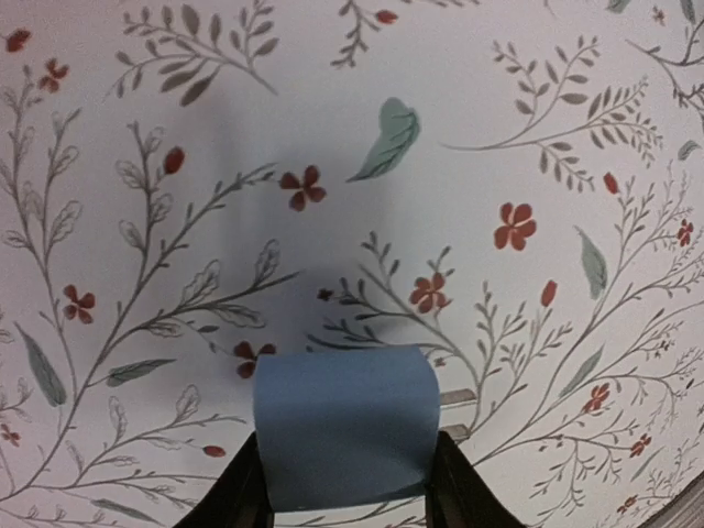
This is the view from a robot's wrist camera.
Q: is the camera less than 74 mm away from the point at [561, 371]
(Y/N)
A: N
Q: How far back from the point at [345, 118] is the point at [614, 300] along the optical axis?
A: 26 mm
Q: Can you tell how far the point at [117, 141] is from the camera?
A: 93 mm
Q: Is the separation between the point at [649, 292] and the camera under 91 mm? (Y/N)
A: N
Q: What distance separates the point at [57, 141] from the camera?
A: 90 mm
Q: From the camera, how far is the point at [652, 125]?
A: 114 mm
